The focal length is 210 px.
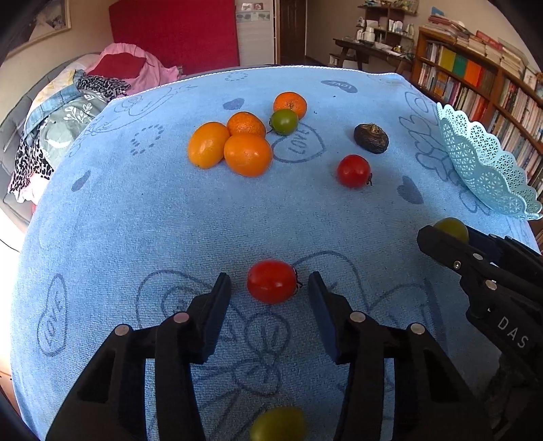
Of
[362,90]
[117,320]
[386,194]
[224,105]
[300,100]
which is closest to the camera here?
[117,320]

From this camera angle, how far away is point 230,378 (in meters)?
0.094

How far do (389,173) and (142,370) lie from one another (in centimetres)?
24.2

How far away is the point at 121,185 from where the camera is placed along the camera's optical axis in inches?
6.81

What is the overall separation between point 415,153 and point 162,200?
28.6 cm

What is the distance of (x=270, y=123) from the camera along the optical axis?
20.5cm

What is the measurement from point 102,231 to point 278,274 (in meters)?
0.159

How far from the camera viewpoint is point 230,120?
179 millimetres

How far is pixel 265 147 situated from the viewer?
0.525 feet

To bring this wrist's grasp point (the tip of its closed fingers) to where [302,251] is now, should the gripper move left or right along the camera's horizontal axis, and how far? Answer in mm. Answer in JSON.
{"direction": "right", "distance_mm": 23}

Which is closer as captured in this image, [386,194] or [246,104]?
[386,194]

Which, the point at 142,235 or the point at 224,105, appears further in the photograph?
the point at 224,105

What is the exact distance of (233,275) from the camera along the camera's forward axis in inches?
5.12

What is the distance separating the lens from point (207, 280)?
128 mm

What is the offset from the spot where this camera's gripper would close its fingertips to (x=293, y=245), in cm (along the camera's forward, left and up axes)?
(1.2, -1.7, 2.0)

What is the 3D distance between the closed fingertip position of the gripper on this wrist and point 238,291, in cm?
2.1

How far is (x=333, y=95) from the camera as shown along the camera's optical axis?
11.17 inches

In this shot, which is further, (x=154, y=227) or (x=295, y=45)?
(x=295, y=45)

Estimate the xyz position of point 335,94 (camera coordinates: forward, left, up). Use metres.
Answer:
(0.288, -0.111, 0.217)

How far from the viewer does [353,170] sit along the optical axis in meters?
0.158

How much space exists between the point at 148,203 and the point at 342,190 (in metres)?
0.168

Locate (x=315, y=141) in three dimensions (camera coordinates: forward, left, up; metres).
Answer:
(0.209, -0.049, 0.088)

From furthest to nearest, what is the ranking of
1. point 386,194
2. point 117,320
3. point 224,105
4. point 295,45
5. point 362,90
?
point 295,45 → point 362,90 → point 224,105 → point 386,194 → point 117,320

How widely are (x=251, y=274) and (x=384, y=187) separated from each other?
5.77 inches

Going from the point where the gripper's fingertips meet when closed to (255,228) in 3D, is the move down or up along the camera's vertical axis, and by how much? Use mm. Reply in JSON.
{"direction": "up", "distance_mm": 31}

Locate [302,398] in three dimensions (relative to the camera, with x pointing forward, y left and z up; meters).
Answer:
(0.087, -0.019, -0.099)

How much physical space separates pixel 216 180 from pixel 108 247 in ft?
0.365
